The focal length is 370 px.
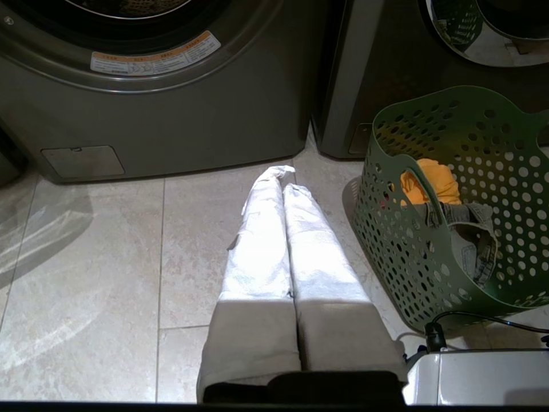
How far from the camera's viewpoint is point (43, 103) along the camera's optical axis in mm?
682

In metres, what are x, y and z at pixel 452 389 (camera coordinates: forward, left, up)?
(0.492, -0.228, -0.237)

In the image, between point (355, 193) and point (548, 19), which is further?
point (355, 193)

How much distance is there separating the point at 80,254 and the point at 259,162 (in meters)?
0.49

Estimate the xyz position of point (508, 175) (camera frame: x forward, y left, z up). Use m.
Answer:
(0.726, -0.434, 0.057)

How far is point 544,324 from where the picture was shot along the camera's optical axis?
79.9cm

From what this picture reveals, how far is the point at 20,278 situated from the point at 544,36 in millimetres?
1146

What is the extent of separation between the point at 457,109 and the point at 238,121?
43.9 cm

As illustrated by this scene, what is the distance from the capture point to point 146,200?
909 millimetres

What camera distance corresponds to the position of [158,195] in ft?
3.02

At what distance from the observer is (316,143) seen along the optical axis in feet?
3.39

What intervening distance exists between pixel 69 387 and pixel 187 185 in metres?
0.51

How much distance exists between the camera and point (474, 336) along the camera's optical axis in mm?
781

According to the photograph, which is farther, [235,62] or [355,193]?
[355,193]

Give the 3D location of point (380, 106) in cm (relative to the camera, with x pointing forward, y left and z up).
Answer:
(83.1, -22.7, 21.7)

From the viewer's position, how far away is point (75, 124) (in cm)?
73.9

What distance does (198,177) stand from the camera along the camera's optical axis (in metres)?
0.95

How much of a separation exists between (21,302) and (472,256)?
0.93 metres

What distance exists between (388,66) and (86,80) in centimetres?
57.4

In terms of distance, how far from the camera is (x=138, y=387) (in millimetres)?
692
